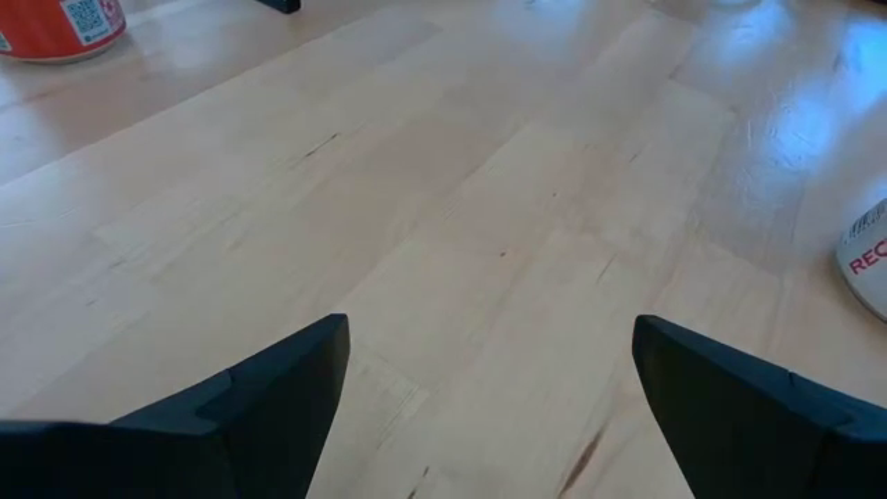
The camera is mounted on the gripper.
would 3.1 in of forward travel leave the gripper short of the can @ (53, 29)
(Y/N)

Y

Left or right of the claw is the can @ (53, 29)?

left

